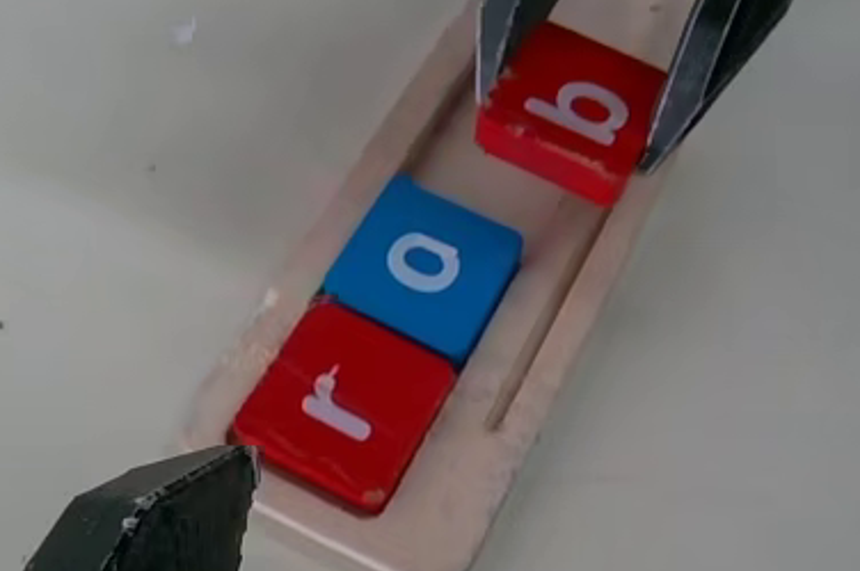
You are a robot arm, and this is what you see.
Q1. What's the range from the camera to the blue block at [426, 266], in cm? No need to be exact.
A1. 18 cm

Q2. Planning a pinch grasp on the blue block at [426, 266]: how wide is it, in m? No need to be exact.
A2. 0.03 m

